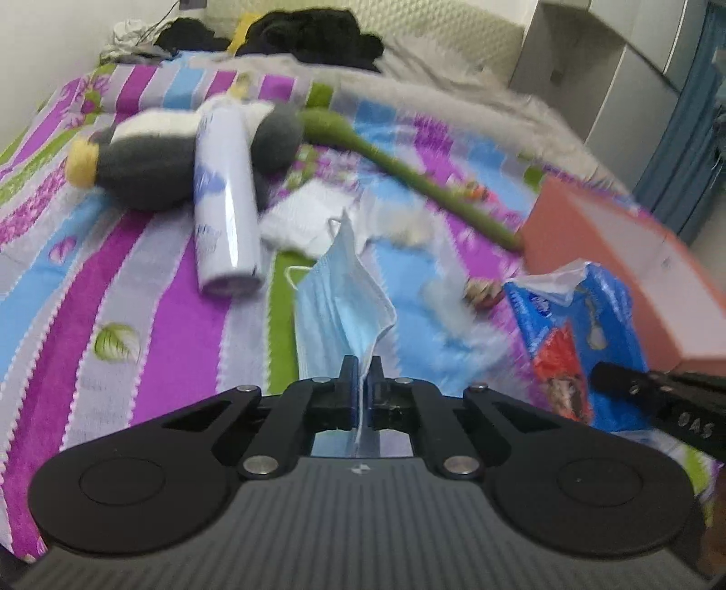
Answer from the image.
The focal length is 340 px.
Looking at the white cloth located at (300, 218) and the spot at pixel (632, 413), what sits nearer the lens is the spot at pixel (632, 413).
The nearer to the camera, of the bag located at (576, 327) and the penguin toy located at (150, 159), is the bag.
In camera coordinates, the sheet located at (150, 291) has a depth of 25.9 cm.
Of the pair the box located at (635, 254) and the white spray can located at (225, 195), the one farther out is the box.
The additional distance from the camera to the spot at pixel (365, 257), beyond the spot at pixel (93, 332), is 14.2 cm.
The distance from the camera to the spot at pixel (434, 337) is 29.7 cm.
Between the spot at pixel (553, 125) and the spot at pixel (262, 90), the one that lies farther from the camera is the spot at pixel (553, 125).
